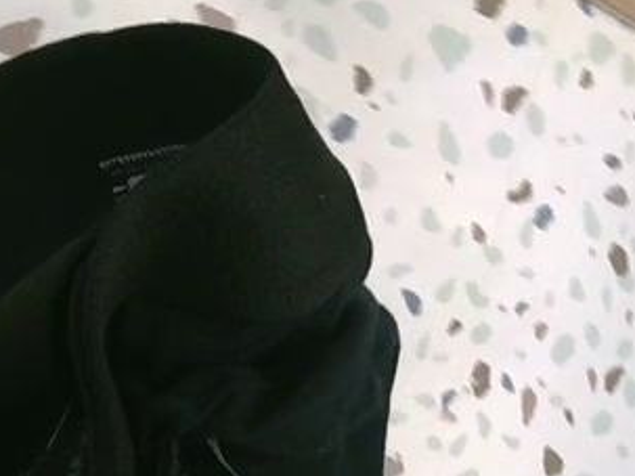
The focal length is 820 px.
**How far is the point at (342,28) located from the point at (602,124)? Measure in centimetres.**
19.4 centimetres

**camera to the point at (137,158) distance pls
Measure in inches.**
4.9 inches

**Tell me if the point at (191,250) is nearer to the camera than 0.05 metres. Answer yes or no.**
no

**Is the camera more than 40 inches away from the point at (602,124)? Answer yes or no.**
no

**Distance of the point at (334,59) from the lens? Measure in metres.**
0.395 metres

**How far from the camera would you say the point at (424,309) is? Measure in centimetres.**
42.8 centimetres

